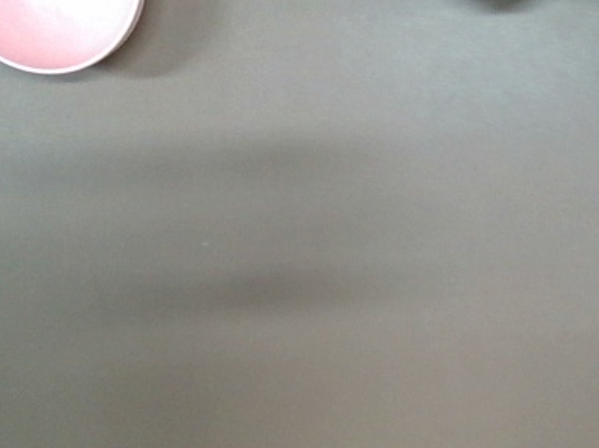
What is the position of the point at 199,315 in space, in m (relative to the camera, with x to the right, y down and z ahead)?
(-0.083, 0.078, 0.521)

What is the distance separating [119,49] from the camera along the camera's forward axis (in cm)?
48.4

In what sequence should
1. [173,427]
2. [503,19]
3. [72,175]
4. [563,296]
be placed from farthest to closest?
1. [173,427]
2. [72,175]
3. [563,296]
4. [503,19]

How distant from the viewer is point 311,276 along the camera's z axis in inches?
19.74

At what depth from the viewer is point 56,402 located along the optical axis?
1.819 ft

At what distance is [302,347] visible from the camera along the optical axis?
51.5 centimetres

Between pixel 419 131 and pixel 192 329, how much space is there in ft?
0.825

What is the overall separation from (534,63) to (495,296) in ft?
0.615

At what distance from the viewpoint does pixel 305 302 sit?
50.6 centimetres

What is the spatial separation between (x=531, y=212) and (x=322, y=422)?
0.257 metres

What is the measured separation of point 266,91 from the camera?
0.476 m

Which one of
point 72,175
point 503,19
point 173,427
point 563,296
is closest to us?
point 503,19

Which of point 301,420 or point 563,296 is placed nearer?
point 563,296

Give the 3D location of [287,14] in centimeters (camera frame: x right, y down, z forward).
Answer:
(-0.8, -15.5, 46.3)

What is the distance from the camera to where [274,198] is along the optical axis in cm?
49.2

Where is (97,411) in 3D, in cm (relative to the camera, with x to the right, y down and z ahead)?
(-17.9, 16.8, 55.1)

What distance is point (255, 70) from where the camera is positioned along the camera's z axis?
18.66 inches

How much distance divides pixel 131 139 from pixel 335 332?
0.738 feet

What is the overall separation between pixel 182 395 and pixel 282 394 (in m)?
0.088

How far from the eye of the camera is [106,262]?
20.53 inches

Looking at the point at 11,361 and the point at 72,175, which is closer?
the point at 72,175

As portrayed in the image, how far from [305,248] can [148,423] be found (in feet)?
0.716

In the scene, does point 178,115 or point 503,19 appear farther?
point 178,115
